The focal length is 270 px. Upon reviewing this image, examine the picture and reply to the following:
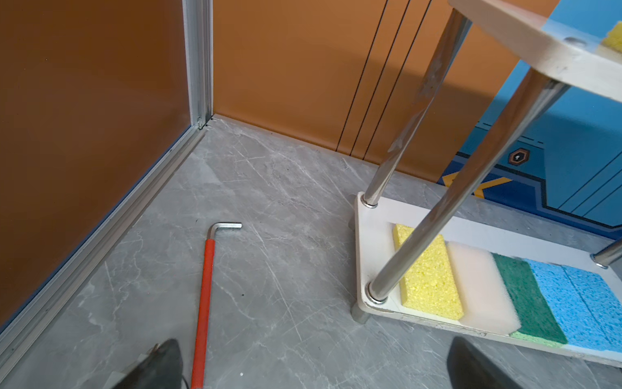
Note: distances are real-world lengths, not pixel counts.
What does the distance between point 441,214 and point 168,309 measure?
0.323 m

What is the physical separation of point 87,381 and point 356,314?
0.985ft

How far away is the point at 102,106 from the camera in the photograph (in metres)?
0.358

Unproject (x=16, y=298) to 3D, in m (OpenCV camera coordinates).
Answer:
(-0.319, 0.105, 0.299)

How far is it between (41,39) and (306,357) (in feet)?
1.371

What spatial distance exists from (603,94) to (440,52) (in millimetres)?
188

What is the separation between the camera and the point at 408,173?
702 millimetres

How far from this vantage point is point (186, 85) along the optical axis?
1.839ft

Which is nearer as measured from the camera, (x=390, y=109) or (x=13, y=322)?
(x=13, y=322)

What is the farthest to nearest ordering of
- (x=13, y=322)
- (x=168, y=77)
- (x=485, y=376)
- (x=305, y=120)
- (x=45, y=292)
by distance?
(x=305, y=120)
(x=168, y=77)
(x=45, y=292)
(x=13, y=322)
(x=485, y=376)

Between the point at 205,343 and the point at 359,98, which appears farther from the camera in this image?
the point at 359,98

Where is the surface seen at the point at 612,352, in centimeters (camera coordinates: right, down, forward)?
(39.8, 19.5, 34.9)

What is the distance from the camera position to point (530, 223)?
63.3 centimetres

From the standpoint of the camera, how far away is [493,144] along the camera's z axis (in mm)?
189

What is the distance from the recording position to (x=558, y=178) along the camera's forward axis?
2.130ft

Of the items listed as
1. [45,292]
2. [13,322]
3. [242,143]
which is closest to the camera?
[13,322]

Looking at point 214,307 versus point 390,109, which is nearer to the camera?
point 214,307

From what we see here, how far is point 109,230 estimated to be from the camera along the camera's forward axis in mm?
389

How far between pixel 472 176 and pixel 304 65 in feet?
1.538

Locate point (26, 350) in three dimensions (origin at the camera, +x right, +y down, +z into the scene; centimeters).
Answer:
(-28.9, 14.9, 28.1)

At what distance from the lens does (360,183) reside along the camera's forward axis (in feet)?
1.928

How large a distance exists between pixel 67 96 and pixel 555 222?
37.97 inches

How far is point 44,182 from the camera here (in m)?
0.305
